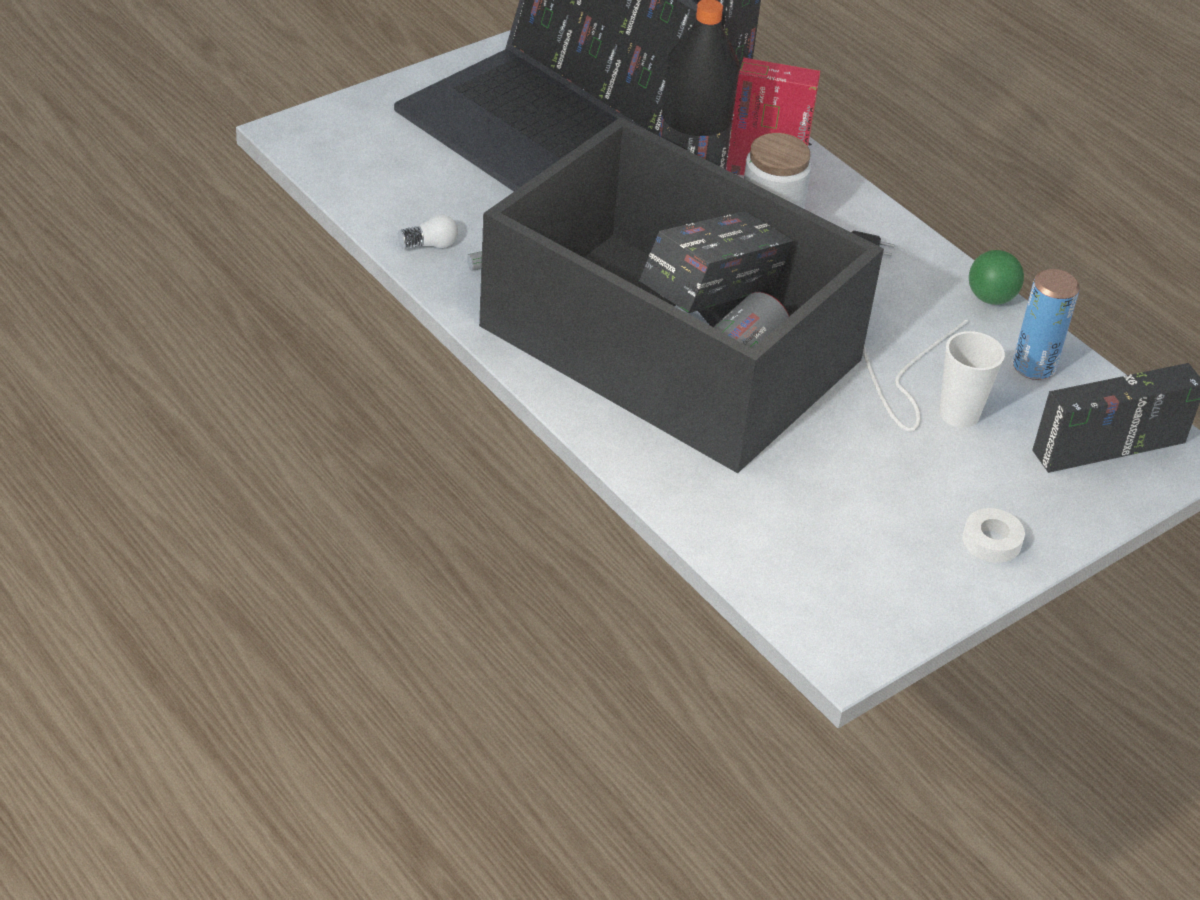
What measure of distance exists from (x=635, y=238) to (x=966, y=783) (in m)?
0.97

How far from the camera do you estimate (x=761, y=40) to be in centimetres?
443.2

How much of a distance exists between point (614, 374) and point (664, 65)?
21.71 inches

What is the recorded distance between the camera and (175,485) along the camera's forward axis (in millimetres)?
3374

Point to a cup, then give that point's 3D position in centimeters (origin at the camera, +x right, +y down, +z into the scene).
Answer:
[968, 376], at (41.8, -8.3, 239.4)

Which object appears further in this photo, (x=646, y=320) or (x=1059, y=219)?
(x=1059, y=219)

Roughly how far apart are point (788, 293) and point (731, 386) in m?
0.27

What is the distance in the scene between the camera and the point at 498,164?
275.0 centimetres

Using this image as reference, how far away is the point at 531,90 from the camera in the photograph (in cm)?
287.5

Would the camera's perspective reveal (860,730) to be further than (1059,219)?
No

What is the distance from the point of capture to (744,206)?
2501 mm

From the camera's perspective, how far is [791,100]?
269.5 centimetres

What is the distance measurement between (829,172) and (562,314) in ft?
1.84

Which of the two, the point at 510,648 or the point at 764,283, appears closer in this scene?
the point at 764,283

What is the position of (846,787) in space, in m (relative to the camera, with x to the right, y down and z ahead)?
(0.353, 0.484, 3.028)

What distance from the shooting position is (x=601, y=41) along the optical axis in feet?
9.30

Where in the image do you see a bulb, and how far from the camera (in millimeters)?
(430, 233), 2606 millimeters

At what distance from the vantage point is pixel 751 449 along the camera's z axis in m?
2.38

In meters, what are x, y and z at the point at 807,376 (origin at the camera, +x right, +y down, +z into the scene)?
(0.237, -0.084, 2.412)
